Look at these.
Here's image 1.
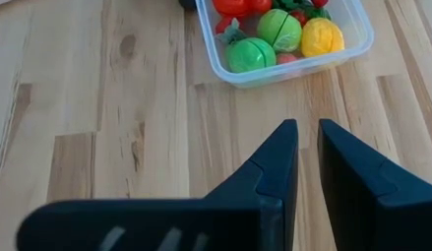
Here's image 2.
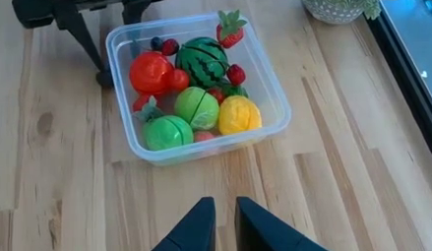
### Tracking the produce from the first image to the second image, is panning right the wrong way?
yes

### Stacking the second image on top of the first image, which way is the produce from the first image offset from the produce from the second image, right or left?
right

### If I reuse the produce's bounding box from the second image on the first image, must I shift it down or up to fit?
up

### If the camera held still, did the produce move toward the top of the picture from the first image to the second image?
no

